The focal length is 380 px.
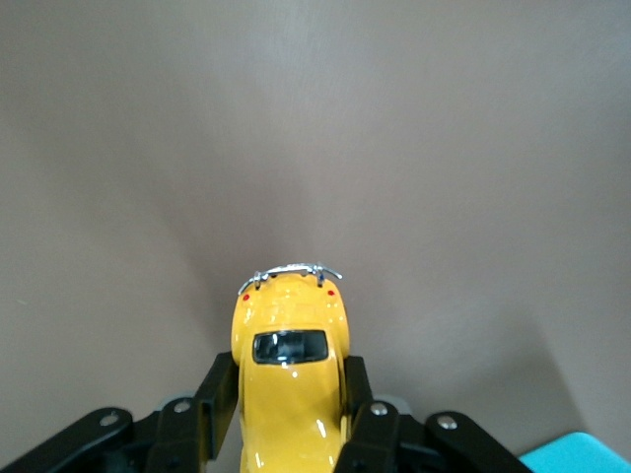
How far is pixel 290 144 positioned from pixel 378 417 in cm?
16.0

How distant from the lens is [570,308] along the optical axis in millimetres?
236

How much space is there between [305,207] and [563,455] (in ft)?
0.710

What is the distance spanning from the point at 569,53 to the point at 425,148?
3.87 inches

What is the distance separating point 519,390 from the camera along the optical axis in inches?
9.55

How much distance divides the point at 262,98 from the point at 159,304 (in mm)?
140

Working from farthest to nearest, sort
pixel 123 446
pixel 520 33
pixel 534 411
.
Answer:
pixel 534 411 → pixel 520 33 → pixel 123 446

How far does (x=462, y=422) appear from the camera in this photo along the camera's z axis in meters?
0.106

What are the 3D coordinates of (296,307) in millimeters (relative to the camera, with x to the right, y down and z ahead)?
(-8, 26, 144)

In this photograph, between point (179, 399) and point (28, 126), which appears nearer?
point (179, 399)

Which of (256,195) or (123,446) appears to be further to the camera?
(256,195)

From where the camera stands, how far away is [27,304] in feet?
0.771

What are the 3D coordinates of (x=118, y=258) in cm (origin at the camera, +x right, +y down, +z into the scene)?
(-12.2, 1.3, 23.2)

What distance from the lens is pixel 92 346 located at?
0.238 m

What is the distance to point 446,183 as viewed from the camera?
0.746ft

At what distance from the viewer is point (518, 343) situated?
0.239m

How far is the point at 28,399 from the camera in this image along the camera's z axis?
0.242 m

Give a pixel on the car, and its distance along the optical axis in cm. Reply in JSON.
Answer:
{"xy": [290, 379], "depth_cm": 13.6}
